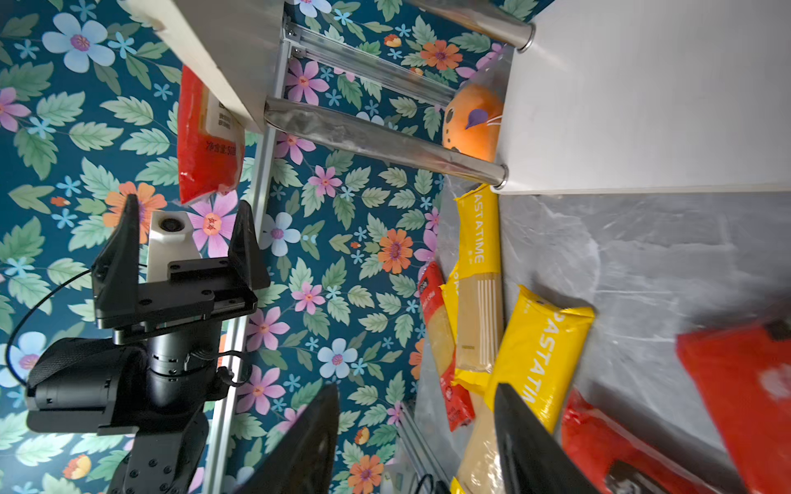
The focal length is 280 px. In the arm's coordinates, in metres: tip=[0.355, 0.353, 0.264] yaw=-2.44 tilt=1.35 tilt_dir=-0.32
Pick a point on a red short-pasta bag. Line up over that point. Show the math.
Red short-pasta bag: at (622, 465)
Going straight down, the gripper lands at: (410, 395)
Error right in the image ≈ -0.082 m, after correcting for the viewing angle (in raw pixels, the point is right of the landing spot)
Error up in the image ≈ -0.042 m
Image right, in the arm's axes = (cos(yaw), sin(yaw)) = (cos(-2.44), sin(-2.44)) = (-0.764, -0.645)
Image up, in the arm's axes = (-sin(yaw), cos(yaw)) = (0.645, -0.764)
Move = error right × image right + error up × image up = -0.082 × (-0.764, -0.645) + (-0.042) × (0.645, -0.764) = (0.036, 0.085) m
New position = tip + move = (0.355, 0.353) + (0.036, 0.085) = (0.391, 0.438) m
Length of the move = √(0.036² + 0.085²) = 0.092 m
Lined up before moving (within 0.02 m)? 0.092 ≥ 0.02, so no
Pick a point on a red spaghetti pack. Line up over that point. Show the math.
Red spaghetti pack: at (210, 129)
Going straight down, the gripper lands at: (410, 395)
Error right in the image ≈ -0.073 m
Error up in the image ≈ 0.151 m
Image right, in the arm's axes = (cos(yaw), sin(yaw)) = (cos(-2.44), sin(-2.44)) = (-0.764, -0.645)
Image up, in the arm's axes = (-sin(yaw), cos(yaw)) = (0.645, -0.764)
Move = error right × image right + error up × image up = -0.073 × (-0.764, -0.645) + 0.151 × (0.645, -0.764) = (0.153, -0.068) m
New position = tip + move = (0.355, 0.353) + (0.153, -0.068) = (0.508, 0.285) m
Length of the move = √(0.153² + (-0.068)²) = 0.167 m
Lined up before moving (within 0.02 m)? 0.167 ≥ 0.02, so no
